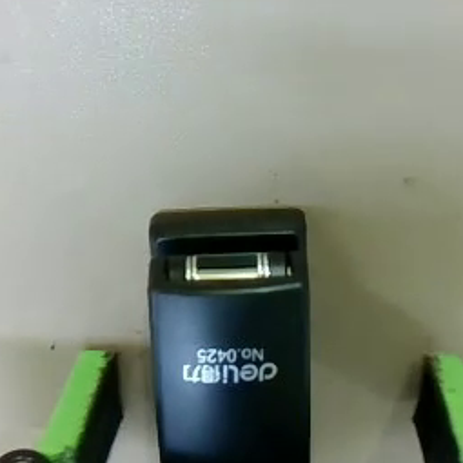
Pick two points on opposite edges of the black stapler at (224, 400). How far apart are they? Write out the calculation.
Actual span ≈ 2.8 cm
Opposite edges: (153, 400), (309, 400)
Span in the image = 309 - 153 = 156 px
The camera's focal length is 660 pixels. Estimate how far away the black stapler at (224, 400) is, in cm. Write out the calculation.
Depth = focal length · actual span / span in the image = 660 · 2.8 / 156 = 11.8 cm
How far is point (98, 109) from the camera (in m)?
0.133
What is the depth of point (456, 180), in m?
0.139
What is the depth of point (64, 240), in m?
0.142
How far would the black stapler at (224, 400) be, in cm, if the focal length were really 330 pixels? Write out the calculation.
Depth = focal length · actual span / span in the image = 330 · 2.8 / 156 = 5.9 cm
